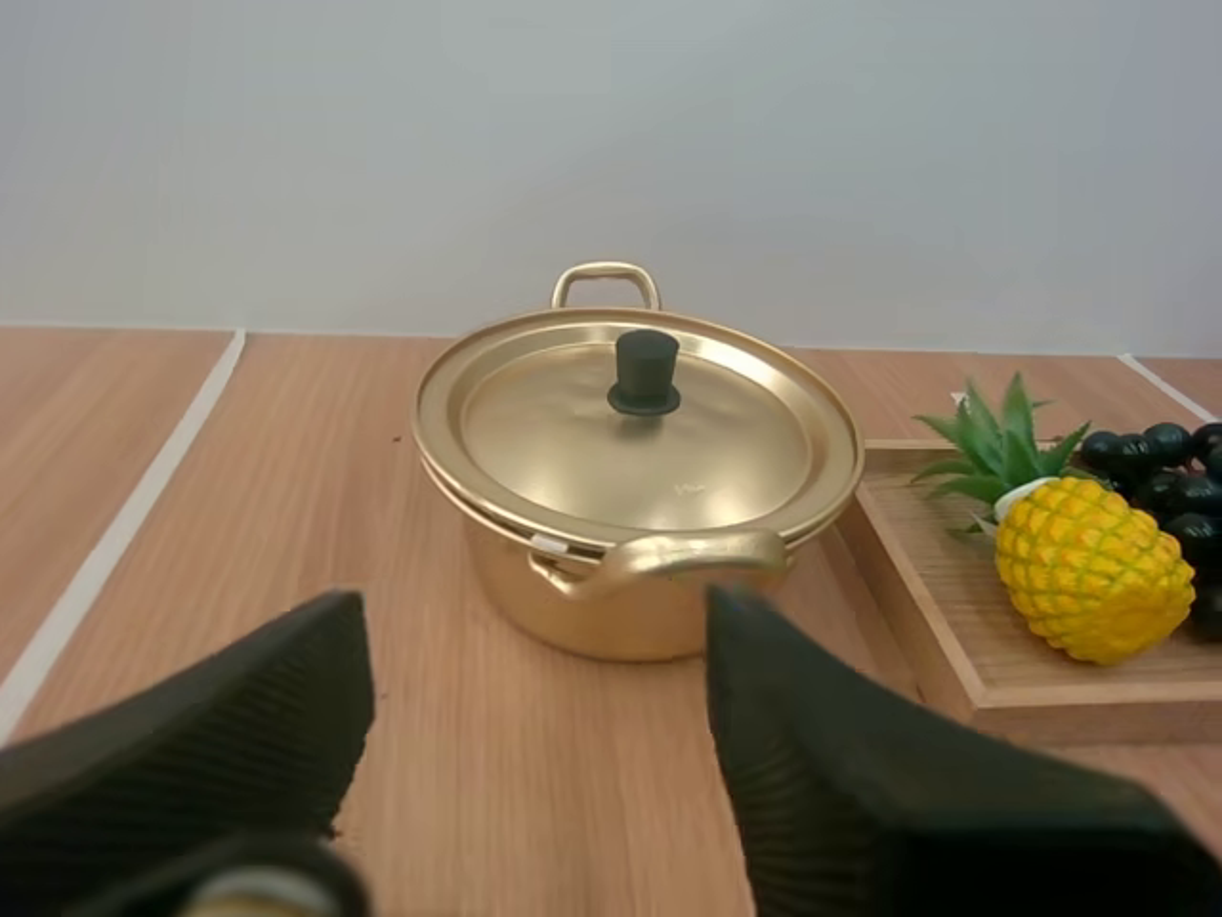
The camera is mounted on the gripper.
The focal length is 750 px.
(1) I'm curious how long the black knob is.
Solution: The actual length of the black knob is close to 32 millimeters.
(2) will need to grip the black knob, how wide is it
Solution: Side to side, the width of the black knob is about 20 millimeters.
